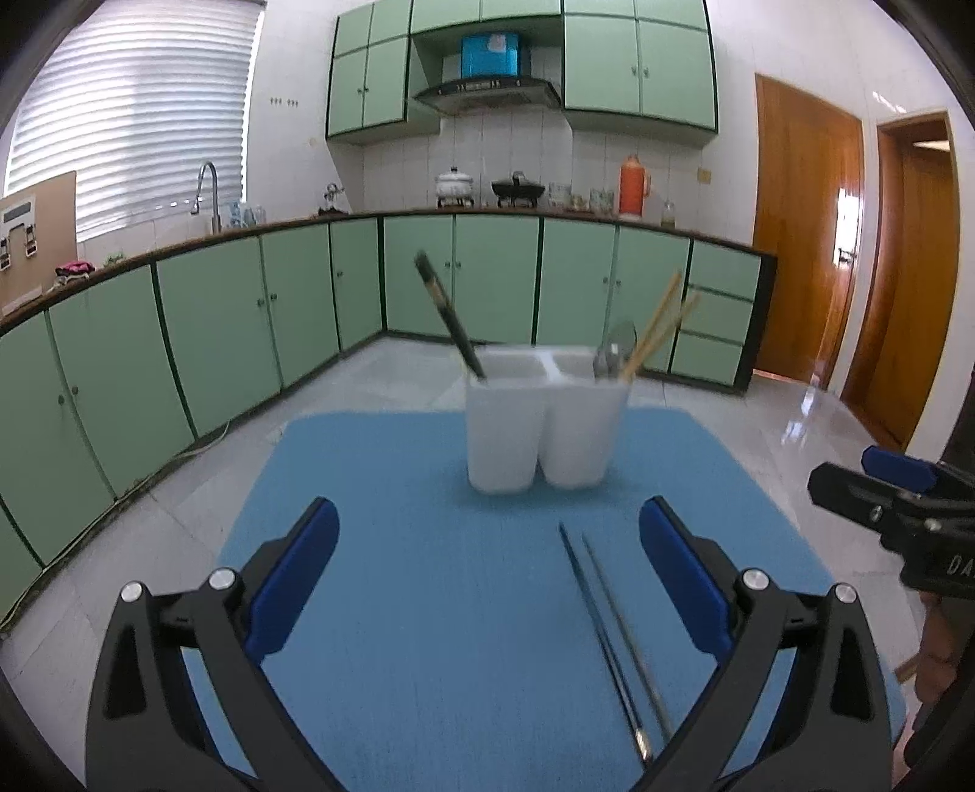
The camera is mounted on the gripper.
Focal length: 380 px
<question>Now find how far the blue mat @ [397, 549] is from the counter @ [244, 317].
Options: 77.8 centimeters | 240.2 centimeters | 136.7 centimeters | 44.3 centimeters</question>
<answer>136.7 centimeters</answer>
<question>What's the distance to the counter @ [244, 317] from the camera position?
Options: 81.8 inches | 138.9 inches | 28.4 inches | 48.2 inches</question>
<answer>48.2 inches</answer>
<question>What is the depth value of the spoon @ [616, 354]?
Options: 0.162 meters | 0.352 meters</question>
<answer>0.352 meters</answer>
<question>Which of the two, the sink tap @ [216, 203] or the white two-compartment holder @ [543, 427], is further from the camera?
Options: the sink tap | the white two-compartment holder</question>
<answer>the sink tap</answer>
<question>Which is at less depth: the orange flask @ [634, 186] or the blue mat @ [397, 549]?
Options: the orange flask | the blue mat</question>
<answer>the blue mat</answer>
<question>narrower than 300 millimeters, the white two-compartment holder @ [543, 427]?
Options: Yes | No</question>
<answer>Yes</answer>
